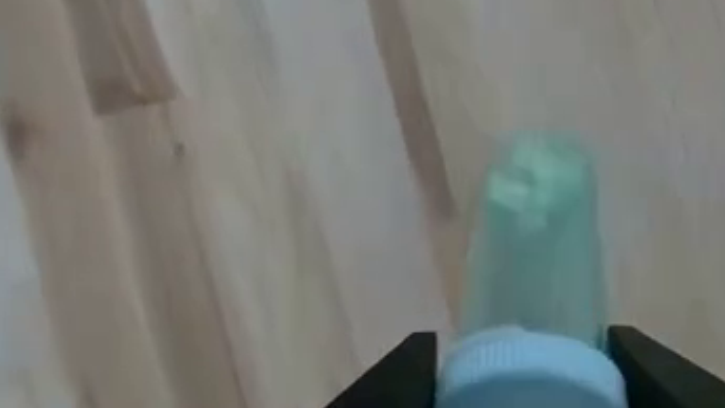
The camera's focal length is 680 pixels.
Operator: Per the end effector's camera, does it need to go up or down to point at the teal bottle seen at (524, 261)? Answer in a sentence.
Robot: For the fingers to point right at the teal bottle seen at (524, 261), the wrist-cam view says move up.
